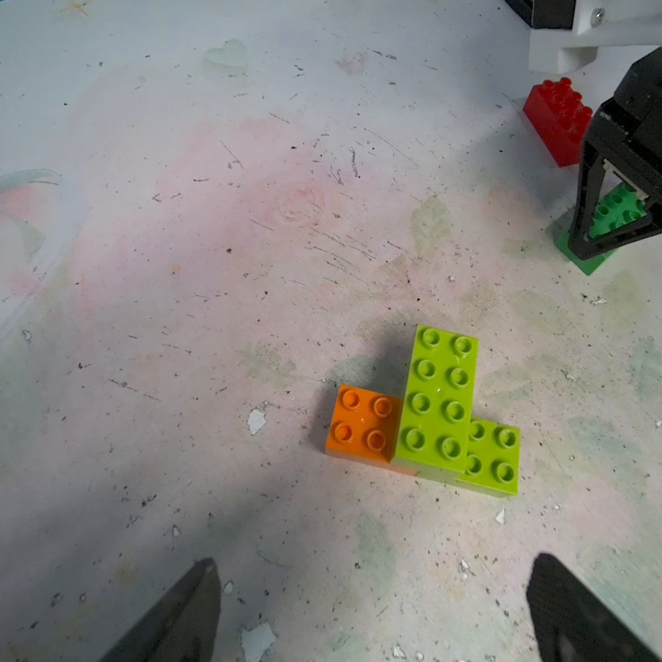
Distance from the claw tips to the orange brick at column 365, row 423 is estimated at 94 mm.
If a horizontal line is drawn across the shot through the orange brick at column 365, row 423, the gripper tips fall below it.
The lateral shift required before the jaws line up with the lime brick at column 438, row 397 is 29 mm right.
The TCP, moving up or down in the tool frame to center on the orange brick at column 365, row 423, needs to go 30 mm down.
